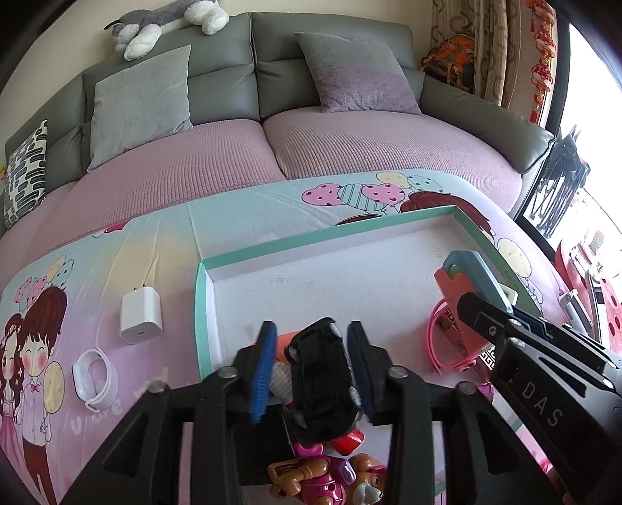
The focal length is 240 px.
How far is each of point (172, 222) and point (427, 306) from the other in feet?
1.048

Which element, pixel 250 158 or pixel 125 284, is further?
pixel 250 158

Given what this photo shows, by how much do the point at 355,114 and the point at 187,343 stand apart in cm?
73.5

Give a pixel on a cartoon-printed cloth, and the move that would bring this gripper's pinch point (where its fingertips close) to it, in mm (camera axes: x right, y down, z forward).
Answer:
(163, 249), offset (-175, -57, 118)

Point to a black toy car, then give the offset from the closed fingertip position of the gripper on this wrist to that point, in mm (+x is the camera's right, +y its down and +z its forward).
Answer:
[323,381], offset (6, 14, -36)

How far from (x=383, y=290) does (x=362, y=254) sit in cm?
4.6

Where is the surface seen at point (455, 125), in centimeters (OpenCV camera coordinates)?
(57.7, -56.5, 69.1)

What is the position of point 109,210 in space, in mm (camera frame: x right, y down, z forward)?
(-390, -111, 333)

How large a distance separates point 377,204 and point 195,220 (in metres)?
0.237

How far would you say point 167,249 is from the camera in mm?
248

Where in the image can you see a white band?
(95,379)

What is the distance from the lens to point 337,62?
0.578 m

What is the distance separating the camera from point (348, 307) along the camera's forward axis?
0.650 feet

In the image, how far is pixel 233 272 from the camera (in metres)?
0.215

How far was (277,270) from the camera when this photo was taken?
0.735ft

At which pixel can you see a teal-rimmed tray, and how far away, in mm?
(311, 239), 220 mm

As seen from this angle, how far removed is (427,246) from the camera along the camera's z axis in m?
0.241

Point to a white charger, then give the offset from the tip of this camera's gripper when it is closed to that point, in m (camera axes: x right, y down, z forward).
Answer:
(141, 319), offset (-0.146, 0.010, 0.036)

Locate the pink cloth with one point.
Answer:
(117,412)

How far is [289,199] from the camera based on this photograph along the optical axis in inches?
12.07

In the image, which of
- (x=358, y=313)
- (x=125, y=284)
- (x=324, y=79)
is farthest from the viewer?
(x=324, y=79)

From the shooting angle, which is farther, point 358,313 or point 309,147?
point 309,147

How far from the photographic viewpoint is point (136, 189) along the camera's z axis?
14.36 inches
